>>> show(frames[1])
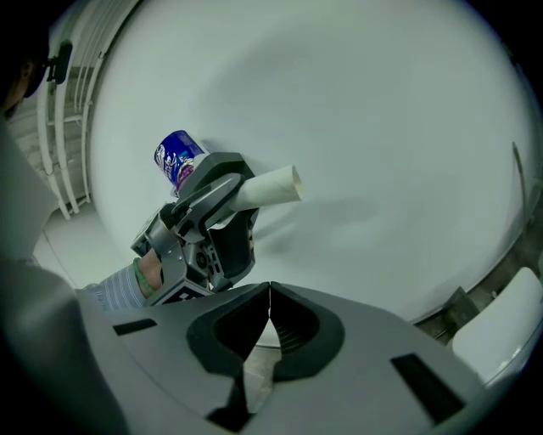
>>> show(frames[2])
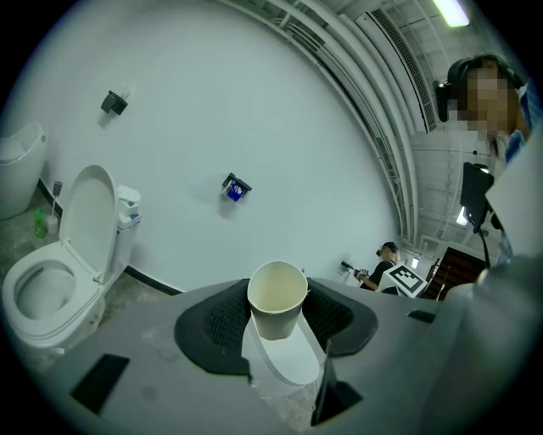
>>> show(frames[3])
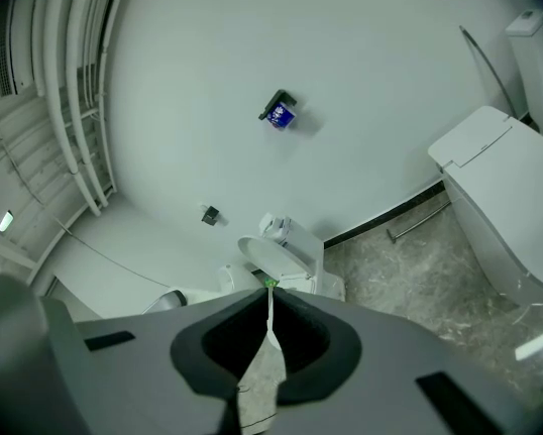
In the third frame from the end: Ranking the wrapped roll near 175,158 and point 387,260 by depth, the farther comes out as point 387,260.
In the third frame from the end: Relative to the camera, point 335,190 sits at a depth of 22.6 cm.
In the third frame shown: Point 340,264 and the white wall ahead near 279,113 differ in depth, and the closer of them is the white wall ahead near 279,113.
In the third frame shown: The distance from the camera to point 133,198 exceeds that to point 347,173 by 94.0 cm.
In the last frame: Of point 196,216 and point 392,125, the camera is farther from point 196,216.
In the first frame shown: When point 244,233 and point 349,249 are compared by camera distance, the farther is point 349,249.
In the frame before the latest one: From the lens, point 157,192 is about 64.6 cm away.
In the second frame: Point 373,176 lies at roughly 150.3 cm from the camera.
